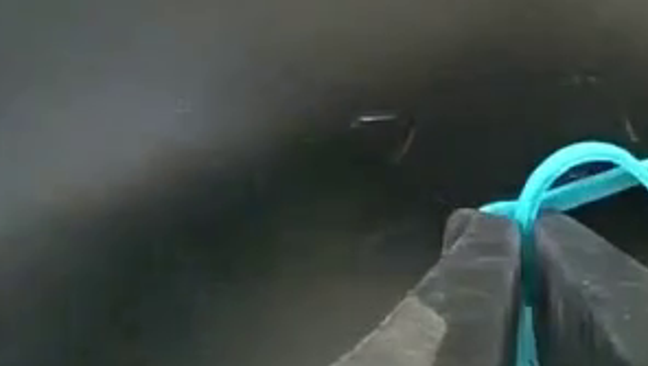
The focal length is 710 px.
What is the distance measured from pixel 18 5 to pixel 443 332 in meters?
0.085

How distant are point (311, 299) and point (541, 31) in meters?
0.055

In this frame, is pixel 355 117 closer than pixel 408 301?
No

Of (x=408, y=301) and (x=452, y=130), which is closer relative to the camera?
(x=408, y=301)

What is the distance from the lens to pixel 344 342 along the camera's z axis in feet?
0.385

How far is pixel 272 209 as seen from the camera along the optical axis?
4.47 inches

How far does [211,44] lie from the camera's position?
0.356ft

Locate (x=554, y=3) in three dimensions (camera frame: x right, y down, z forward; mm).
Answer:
(31, -24, 91)

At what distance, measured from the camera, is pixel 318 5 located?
102 millimetres

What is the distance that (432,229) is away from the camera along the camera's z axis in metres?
0.107

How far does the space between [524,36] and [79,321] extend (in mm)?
88

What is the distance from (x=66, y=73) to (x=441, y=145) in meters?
0.059

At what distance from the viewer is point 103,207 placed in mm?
122

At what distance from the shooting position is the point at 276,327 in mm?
120

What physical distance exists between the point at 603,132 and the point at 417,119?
0.027 m

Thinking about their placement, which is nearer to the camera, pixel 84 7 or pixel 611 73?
pixel 611 73

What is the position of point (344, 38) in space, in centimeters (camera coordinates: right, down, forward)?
(0.3, -2.1, 10.2)

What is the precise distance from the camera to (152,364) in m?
0.130

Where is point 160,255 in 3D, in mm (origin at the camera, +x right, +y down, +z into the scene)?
(-25, 11, 122)

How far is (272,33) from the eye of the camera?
4.14 inches

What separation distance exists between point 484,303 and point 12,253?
88 mm
